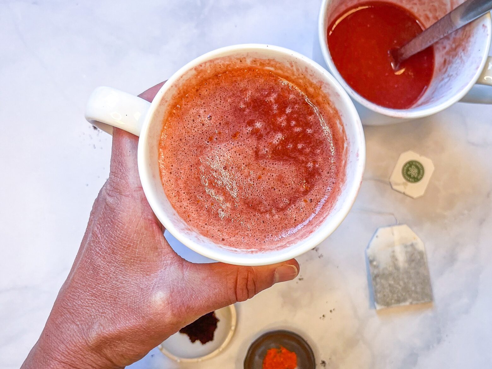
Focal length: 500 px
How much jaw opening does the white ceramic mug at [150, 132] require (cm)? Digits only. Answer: 10.1
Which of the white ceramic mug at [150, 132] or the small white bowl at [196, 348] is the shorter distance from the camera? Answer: white ceramic mug
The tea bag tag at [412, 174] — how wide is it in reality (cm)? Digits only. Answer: 2.8
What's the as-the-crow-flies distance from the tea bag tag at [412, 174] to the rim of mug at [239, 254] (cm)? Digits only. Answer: 16.5
